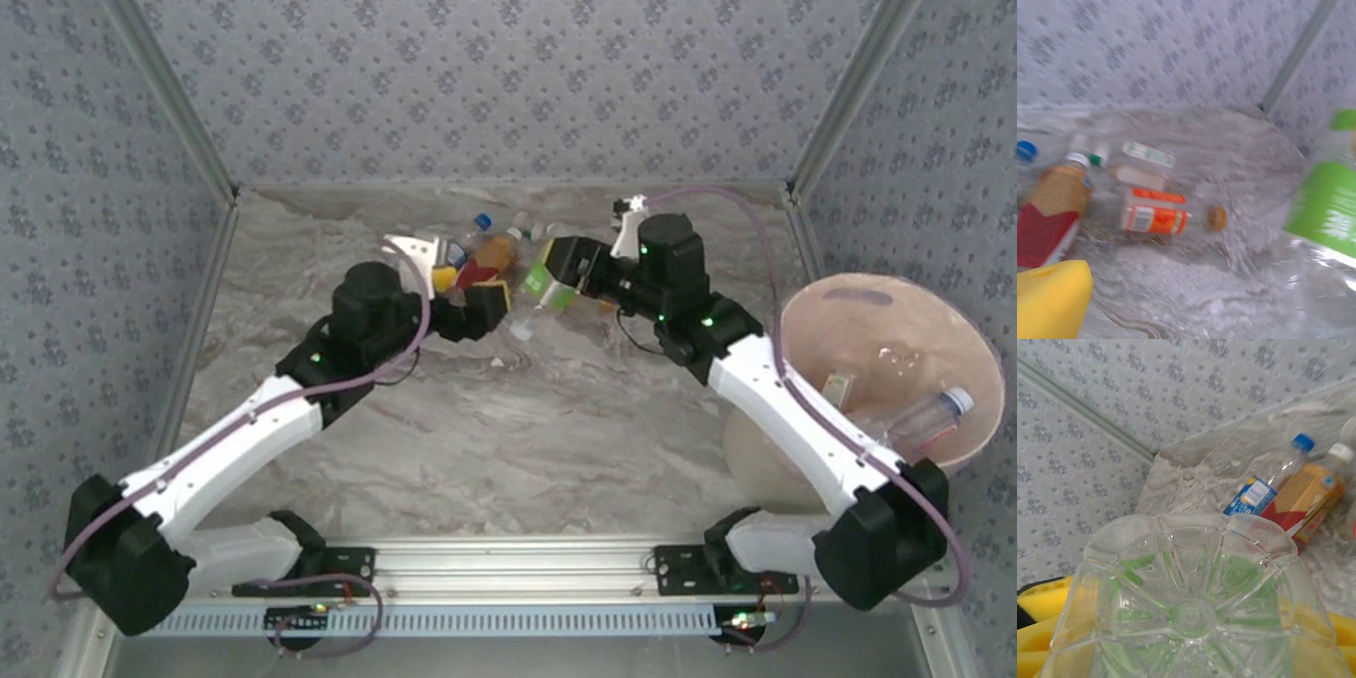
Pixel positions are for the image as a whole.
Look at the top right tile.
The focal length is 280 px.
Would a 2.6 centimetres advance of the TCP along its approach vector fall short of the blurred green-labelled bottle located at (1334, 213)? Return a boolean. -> True
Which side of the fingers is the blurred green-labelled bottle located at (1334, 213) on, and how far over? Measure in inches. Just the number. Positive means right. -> +2
